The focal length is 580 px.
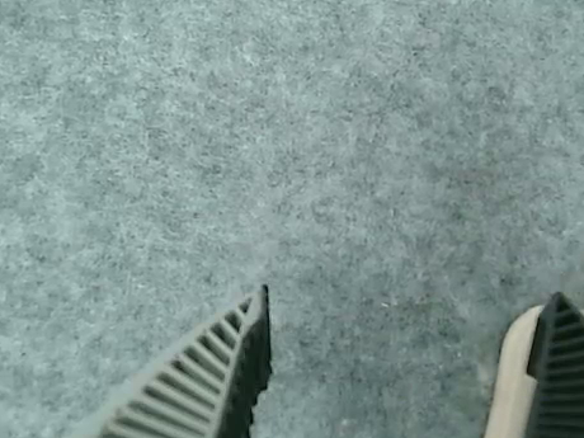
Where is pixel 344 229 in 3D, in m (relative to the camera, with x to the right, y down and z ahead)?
(0.018, 0.003, 0.194)

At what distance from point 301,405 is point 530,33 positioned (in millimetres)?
161

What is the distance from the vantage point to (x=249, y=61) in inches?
7.93

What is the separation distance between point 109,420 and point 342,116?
0.457ft

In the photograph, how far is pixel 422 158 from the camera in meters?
0.203

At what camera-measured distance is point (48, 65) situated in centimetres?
19.3

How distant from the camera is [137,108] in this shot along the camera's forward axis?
19.4cm

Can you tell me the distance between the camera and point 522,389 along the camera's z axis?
6.63 inches

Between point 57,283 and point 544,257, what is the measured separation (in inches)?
6.39

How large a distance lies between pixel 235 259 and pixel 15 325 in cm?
6.8

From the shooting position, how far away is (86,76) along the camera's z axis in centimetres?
19.4

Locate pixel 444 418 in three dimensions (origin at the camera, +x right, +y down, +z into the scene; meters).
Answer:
(0.050, 0.065, 0.187)

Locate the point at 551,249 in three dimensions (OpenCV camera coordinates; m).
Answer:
(0.093, 0.011, 0.202)

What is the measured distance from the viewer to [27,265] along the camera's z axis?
0.182 metres

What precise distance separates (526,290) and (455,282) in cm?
2.6

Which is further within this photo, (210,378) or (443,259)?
(443,259)

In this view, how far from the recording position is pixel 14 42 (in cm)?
19.3

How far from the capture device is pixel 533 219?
0.666 feet

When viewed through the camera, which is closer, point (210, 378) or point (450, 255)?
point (210, 378)

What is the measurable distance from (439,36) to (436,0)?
0.014m
